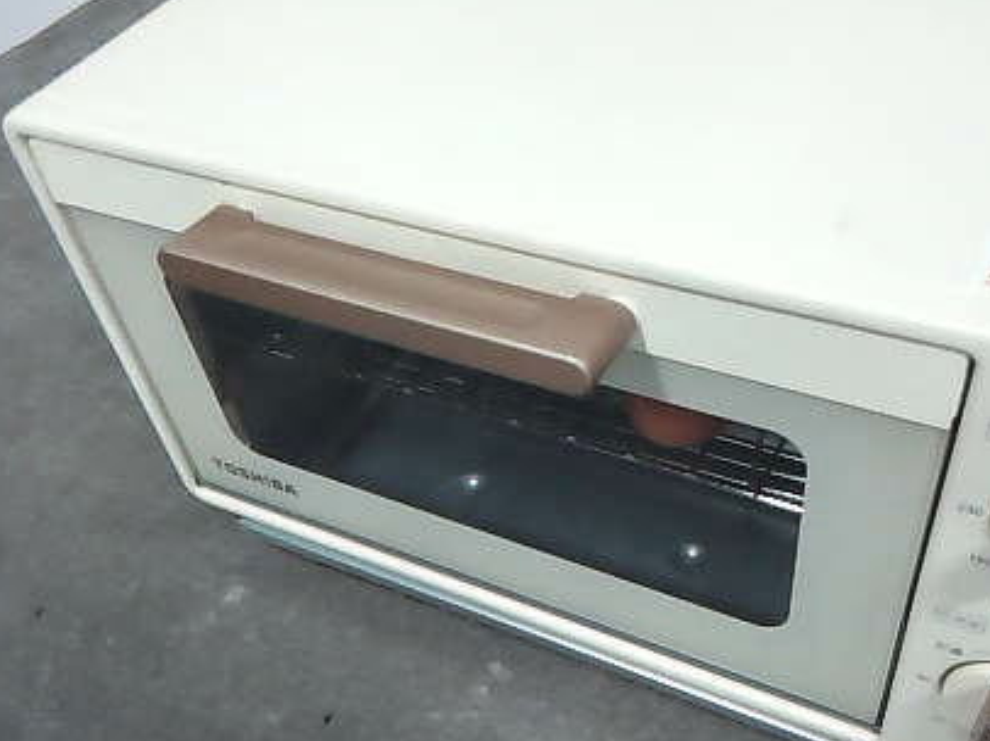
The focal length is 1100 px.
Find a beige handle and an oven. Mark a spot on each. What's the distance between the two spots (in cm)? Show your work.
Beige handle: pixel (396, 301), depth ~ 28.2 cm
Oven: pixel (715, 171), depth ~ 28.2 cm
Offset in the image plane ~ 8.8 cm
Depth offset = 28.2 - 28.2 = 0.0 cm
Total distance = sqrt(offset in the image plane**2 + depth offset**2) = sqrt(8.8**2 + 0.0**2) = 8.8 cm
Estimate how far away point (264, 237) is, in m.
0.306
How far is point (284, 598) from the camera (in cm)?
46.6
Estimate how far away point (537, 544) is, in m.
0.386
